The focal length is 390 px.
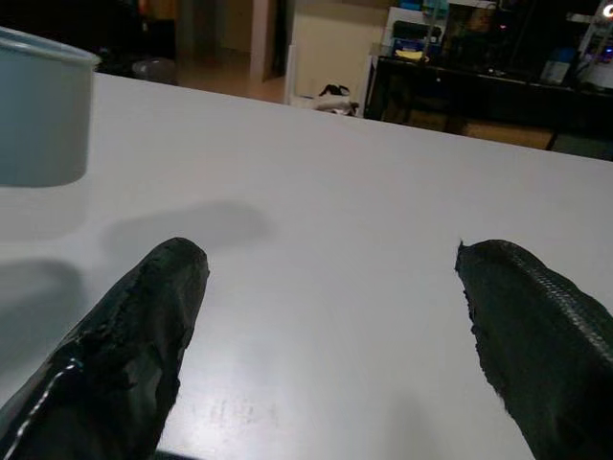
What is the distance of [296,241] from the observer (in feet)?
1.076

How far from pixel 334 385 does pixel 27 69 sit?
23.2cm

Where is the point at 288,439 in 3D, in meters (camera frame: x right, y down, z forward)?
(-0.008, 0.099, 0.180)

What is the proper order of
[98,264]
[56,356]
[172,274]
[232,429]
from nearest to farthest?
1. [56,356]
2. [172,274]
3. [232,429]
4. [98,264]

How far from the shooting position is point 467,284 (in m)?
0.097

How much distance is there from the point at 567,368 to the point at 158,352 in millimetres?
70

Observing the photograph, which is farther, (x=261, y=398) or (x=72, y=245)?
(x=72, y=245)

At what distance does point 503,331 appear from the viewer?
82 millimetres

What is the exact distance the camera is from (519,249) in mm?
83

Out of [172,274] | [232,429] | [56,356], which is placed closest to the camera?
[56,356]

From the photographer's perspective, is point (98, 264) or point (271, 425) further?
point (98, 264)

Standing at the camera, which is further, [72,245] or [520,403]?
[72,245]

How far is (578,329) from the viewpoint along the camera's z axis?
0.063 meters

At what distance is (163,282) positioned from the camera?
3.02 inches

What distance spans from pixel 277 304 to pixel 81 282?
0.133 metres

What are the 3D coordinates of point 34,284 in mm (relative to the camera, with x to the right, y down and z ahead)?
(-179, 38, 256)

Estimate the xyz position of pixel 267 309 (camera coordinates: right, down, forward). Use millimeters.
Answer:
(-26, 54, 254)

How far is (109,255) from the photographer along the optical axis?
288mm

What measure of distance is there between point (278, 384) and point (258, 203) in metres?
0.207

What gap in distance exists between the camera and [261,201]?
15.14 inches

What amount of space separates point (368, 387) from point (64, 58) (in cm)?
24.2

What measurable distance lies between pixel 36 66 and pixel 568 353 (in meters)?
0.252

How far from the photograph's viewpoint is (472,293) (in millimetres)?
95
